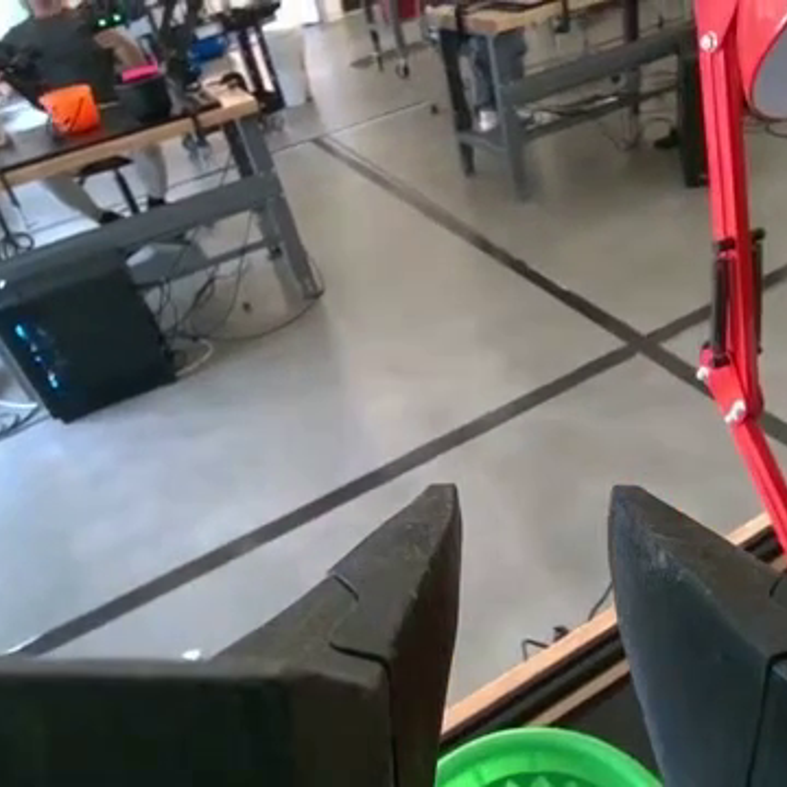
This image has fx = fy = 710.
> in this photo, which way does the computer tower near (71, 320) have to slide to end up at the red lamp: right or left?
Right
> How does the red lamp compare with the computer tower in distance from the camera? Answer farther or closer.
Closer
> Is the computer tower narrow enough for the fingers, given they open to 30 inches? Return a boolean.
True
